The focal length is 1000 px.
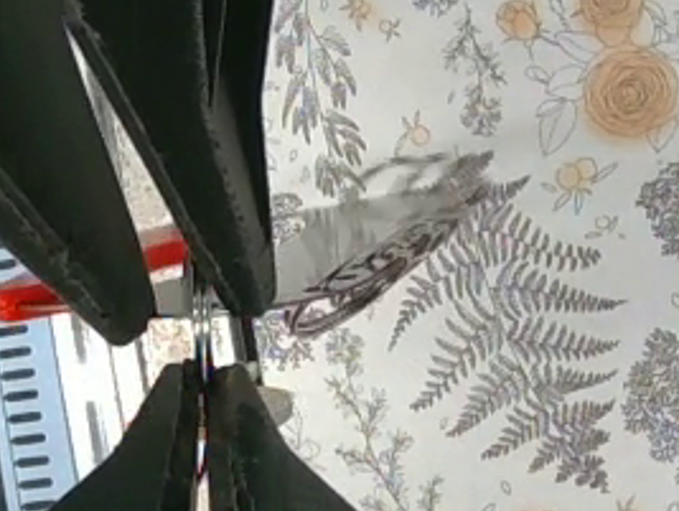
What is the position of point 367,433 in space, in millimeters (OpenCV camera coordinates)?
(12, 81, 461)

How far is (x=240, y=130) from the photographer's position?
0.138 metres

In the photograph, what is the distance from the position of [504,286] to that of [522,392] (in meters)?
0.048

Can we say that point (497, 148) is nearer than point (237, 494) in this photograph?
No

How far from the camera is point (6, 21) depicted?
12.3 cm

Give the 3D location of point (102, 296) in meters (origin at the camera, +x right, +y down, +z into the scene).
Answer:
(-0.034, 0.006, 0.138)

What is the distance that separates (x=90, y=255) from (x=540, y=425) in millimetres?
347

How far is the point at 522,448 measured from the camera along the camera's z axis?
0.454 m

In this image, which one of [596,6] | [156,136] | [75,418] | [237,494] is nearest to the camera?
[237,494]

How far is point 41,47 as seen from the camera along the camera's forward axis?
5.21 inches

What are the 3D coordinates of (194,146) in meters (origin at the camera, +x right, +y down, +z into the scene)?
(-0.017, -0.013, 0.116)

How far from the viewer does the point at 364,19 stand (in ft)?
1.501

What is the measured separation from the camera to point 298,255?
0.462 m

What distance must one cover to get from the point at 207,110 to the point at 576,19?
363 mm

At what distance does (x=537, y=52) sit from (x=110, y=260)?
341 millimetres

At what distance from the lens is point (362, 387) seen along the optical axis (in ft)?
1.513

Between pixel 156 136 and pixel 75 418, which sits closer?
pixel 156 136

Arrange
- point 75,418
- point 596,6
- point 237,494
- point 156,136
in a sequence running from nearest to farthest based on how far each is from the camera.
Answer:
point 237,494
point 156,136
point 596,6
point 75,418

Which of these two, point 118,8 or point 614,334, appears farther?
point 614,334

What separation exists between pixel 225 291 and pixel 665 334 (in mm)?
343

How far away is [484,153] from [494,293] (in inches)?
2.45

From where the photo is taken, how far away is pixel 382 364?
460mm

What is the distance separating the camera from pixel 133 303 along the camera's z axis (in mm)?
148
